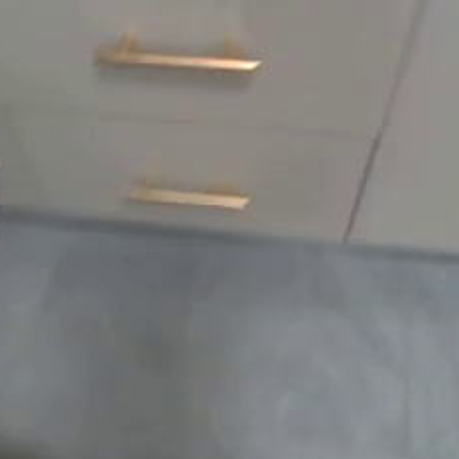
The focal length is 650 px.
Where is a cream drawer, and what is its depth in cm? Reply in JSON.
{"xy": [111, 164], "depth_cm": 78.8}
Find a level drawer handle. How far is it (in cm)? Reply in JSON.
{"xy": [121, 52], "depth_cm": 62.4}
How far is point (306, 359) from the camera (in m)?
0.84
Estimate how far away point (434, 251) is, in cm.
87.7
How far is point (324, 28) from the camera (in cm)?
57.6
